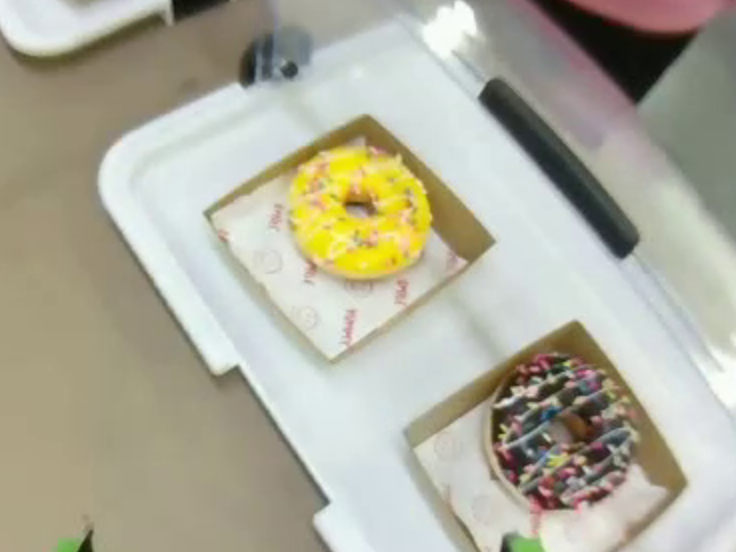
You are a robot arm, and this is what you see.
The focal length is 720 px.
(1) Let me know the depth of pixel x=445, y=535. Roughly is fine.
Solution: Pixel x=445, y=535 is at a depth of 0.40 m.
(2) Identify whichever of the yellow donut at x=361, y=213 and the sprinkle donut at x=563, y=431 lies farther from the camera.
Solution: Checking the yellow donut at x=361, y=213 against the sprinkle donut at x=563, y=431, the farther from the camera turns out to be the yellow donut.
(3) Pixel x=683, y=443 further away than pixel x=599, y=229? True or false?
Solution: true
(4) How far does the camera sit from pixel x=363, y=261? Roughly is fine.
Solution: The depth at pixel x=363, y=261 is 0.45 m.
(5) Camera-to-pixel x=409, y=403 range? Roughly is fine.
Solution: The distance from the camera to pixel x=409, y=403 is 0.44 m.
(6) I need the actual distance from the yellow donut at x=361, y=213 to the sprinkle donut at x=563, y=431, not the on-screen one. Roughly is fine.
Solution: The distance separating the yellow donut at x=361, y=213 and the sprinkle donut at x=563, y=431 is roughly 0.20 m.
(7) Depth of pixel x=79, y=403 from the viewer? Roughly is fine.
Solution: The camera is separated from pixel x=79, y=403 by 0.41 m.
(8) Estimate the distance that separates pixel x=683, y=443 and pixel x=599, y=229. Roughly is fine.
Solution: The vector from pixel x=683, y=443 to pixel x=599, y=229 has a length of 0.24 m.
